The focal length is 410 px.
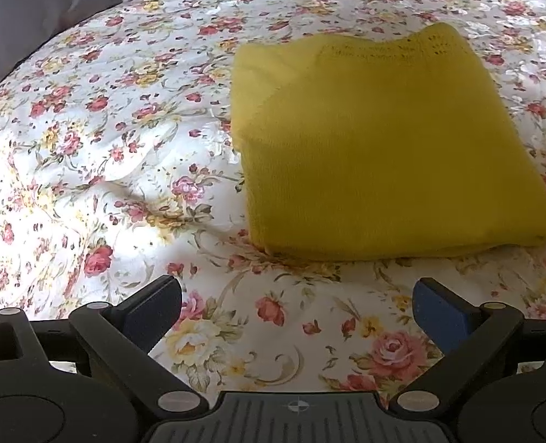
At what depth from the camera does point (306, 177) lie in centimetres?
23.9

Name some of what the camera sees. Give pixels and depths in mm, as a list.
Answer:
- mustard-yellow knitted garment [384,148]: 248 mm
- floral bedspread [111,130]: 364 mm

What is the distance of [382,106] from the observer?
10.75 inches

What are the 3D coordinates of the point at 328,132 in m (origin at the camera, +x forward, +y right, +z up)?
(0.263, 0.037, 0.059)

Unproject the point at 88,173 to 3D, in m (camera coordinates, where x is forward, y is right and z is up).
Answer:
(0.350, -0.173, 0.042)

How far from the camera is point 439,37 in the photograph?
0.313m

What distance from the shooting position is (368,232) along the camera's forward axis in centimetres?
21.3

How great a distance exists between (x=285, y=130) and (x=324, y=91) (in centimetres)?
5.4

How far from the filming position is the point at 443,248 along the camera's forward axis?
204 millimetres

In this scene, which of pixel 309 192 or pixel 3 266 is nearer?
pixel 309 192

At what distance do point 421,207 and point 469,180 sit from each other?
0.037 m

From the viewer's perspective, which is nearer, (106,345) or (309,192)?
(106,345)

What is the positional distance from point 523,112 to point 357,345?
0.835ft

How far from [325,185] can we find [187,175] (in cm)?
11.2

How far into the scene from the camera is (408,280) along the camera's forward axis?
8.07 inches

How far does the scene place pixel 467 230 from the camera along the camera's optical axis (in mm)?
203

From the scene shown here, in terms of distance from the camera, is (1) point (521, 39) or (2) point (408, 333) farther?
(1) point (521, 39)

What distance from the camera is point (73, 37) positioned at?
504 millimetres
